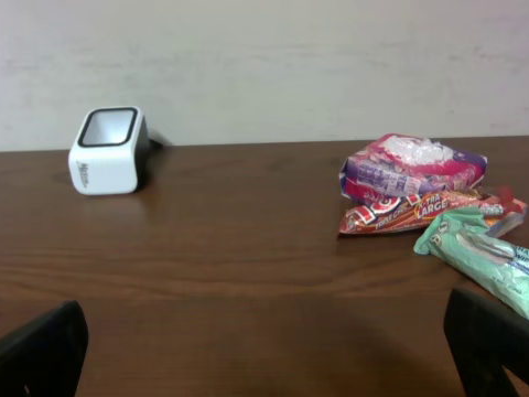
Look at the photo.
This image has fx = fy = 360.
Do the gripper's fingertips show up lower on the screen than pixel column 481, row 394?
no
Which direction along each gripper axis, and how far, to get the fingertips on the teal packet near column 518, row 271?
right by 20.1 cm, down by 9.5 cm and forward by 15.5 cm
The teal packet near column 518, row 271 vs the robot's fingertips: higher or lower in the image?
higher
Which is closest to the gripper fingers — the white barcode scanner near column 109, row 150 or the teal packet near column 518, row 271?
teal packet
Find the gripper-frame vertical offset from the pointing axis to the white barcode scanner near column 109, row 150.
down by 6.5 cm
